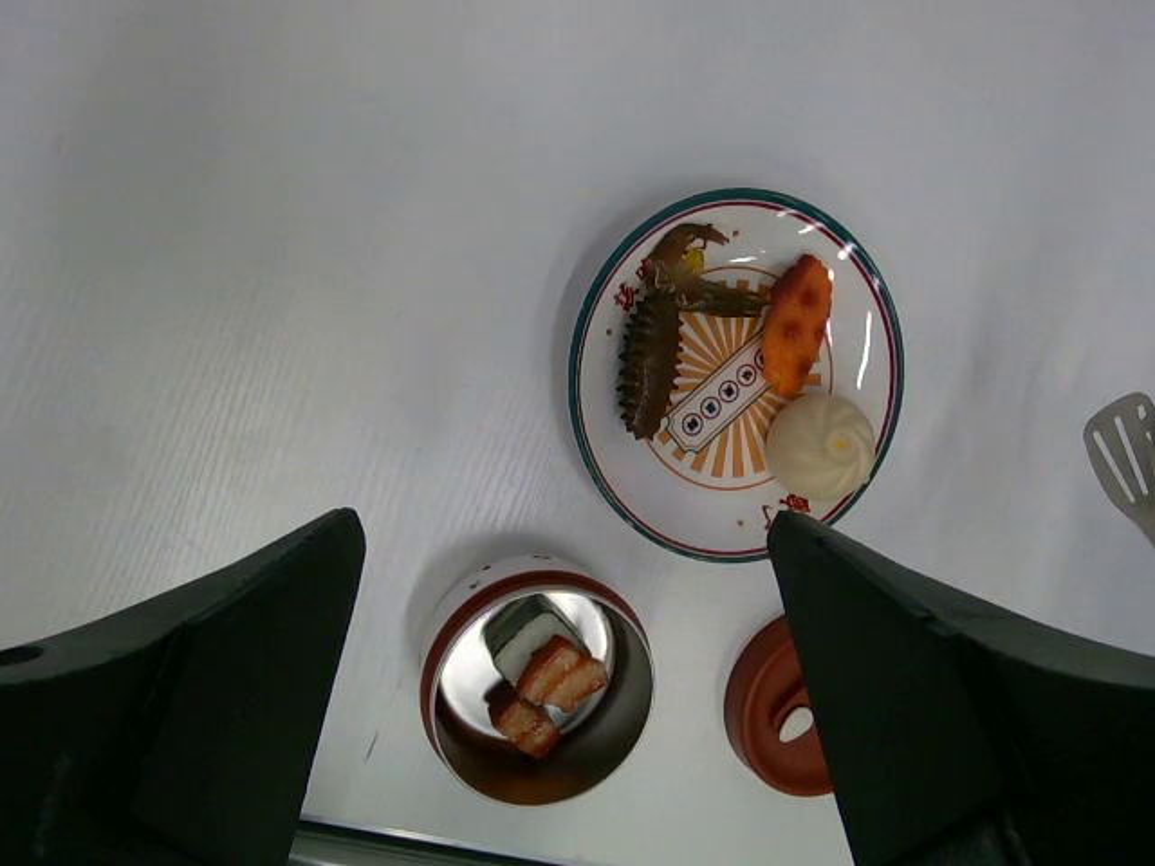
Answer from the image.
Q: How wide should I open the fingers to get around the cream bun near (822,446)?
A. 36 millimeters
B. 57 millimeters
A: B. 57 millimeters
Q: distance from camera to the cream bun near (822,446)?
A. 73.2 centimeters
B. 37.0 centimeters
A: B. 37.0 centimeters
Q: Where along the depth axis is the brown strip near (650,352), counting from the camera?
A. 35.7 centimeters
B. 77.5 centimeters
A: A. 35.7 centimeters
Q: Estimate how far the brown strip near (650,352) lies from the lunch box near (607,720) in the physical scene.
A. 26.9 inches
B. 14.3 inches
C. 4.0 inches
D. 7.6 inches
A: D. 7.6 inches
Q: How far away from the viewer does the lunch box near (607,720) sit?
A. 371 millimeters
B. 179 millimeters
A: A. 371 millimeters
